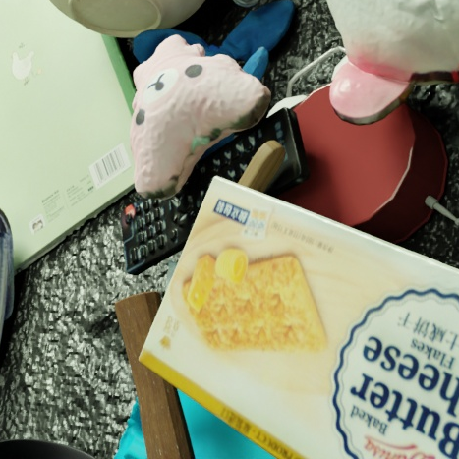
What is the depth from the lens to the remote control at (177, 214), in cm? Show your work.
Edge pixels: (122, 239), (302, 138)
True size across the line of sight ≈ 12.5 cm
Apparent size = √((302 − 122)² + (239 − 138)²) = 206 px
Focal length ≈ 900 px
Depth = focal length × true size ÷ apparent size = 900 × 12.5 ÷ 206 = 54.6 cm
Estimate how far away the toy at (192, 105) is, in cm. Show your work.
Edge pixels: (134, 188), (260, 80)
True size across the line of sight ≈ 10.0 cm
Apparent size = √((260 − 134)² + (188 − 80)²) = 166 px
Depth = focal length × true size ÷ apparent size = 900 × 10.0 ÷ 166 = 54.2 cm
